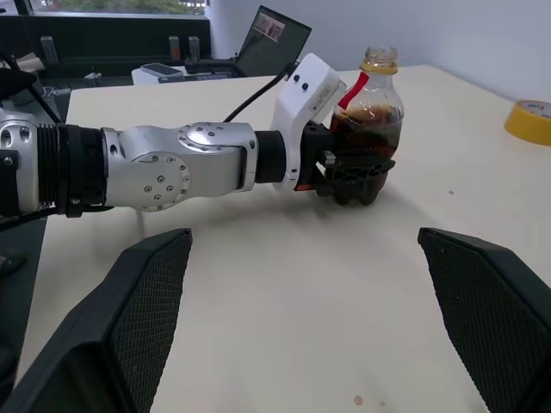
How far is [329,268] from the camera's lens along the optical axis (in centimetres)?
30.5

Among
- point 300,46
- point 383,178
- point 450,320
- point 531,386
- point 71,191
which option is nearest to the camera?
point 531,386

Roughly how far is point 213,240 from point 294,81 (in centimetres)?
16.2

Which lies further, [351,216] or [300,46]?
[300,46]

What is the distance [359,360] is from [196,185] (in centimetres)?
18.3

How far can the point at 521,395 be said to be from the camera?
0.063 m

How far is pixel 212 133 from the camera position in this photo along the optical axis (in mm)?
280

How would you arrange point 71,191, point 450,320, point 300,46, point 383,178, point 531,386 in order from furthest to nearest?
1. point 300,46
2. point 383,178
3. point 71,191
4. point 450,320
5. point 531,386

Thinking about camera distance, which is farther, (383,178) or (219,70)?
(219,70)

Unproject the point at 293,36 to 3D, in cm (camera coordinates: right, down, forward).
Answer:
(6.6, -48.8, 97.0)

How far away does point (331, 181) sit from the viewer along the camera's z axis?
1.079 ft

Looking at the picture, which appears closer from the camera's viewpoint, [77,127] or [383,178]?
[77,127]

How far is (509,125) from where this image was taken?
0.572 meters

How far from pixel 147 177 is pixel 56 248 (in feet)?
0.411

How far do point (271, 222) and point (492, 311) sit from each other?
281 millimetres

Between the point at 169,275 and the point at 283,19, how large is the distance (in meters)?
1.094

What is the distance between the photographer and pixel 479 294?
2.93 inches

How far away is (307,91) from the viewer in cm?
27.6

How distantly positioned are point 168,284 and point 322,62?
0.240 metres

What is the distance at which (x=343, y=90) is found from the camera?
0.932 feet

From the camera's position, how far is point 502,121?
60.7cm

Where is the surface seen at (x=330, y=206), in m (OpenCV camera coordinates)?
(0.066, 0.000, 0.374)

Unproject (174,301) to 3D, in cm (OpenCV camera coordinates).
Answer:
(-2.5, 2.5, 8.8)
